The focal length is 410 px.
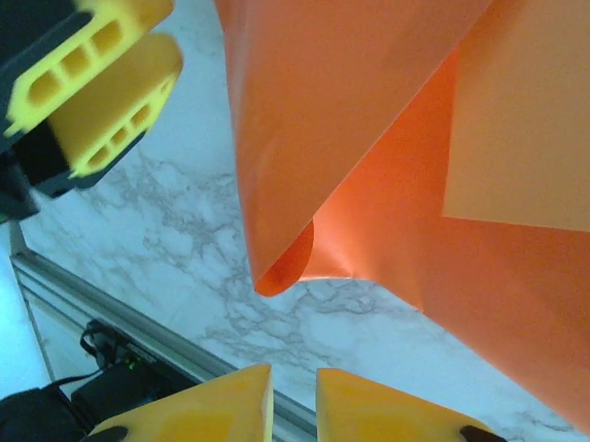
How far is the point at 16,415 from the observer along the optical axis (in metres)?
0.314

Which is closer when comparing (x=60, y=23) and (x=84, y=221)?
(x=60, y=23)

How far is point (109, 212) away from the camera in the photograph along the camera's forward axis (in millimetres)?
349

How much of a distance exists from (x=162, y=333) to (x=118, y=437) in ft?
1.077

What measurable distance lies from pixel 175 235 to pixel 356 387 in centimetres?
24.4

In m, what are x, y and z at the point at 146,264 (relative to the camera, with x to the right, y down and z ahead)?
(-0.125, 0.036, 0.339)

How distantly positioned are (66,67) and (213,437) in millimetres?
100

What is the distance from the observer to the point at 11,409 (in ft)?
1.042

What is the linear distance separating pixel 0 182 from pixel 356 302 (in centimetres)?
16.4

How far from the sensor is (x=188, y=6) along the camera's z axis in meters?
0.217

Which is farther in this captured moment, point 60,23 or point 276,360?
point 276,360

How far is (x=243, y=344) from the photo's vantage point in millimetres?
294

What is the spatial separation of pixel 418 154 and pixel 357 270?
2.66 inches

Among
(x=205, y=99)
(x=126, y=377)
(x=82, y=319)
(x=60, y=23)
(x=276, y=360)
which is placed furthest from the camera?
(x=82, y=319)

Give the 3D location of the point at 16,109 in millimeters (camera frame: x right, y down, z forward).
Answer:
(-70, -28, 101)

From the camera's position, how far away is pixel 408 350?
0.206 m

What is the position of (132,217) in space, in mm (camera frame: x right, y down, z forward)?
(-132, -2, 327)

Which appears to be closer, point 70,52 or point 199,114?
point 70,52

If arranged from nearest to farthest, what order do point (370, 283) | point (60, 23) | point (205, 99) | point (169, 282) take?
point (60, 23)
point (370, 283)
point (205, 99)
point (169, 282)

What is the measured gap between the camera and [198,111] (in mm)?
241

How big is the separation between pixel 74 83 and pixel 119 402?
0.336 meters

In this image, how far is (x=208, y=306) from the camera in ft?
0.999

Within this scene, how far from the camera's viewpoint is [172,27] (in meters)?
0.230
